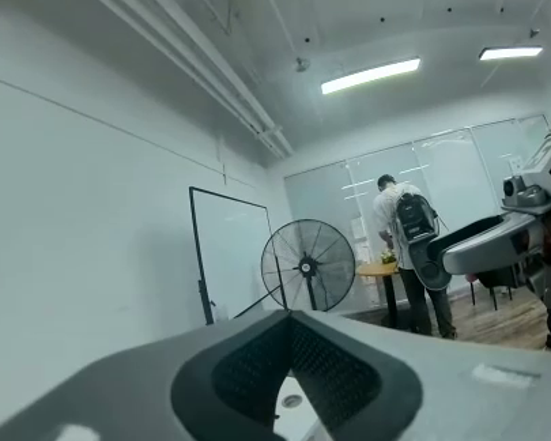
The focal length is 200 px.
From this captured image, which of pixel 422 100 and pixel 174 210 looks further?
pixel 422 100

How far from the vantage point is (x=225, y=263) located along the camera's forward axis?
137.1cm

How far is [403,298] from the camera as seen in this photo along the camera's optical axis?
2491 millimetres

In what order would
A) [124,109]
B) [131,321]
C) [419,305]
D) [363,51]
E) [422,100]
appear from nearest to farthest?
[131,321] < [124,109] < [419,305] < [363,51] < [422,100]

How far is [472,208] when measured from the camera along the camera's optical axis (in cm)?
222.9

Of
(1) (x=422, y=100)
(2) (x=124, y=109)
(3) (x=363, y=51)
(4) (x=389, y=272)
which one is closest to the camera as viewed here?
(2) (x=124, y=109)

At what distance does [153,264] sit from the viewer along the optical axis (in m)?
1.165

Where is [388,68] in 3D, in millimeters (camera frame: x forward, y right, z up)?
(1667, 1187, 1598)

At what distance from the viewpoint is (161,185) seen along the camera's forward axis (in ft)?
4.452

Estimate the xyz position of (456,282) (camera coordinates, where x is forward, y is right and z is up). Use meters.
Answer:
(2.229, 2.494, -0.901)

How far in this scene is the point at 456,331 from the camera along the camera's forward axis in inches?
55.91

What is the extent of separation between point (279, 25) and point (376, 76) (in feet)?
4.249

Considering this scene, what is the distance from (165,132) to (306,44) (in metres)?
2.132

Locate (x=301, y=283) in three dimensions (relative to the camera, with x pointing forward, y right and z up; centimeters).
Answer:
(169.1, 21.5, -53.6)

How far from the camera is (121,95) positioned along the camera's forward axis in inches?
43.64

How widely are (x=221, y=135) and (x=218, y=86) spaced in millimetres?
775

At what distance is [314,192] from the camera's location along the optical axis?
3103 mm

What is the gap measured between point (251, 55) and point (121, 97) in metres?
1.848

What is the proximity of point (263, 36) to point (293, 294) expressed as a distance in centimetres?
290.3

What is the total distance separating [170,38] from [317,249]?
1.916 metres

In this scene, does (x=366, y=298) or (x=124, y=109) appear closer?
(x=124, y=109)

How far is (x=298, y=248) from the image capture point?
168.0 cm
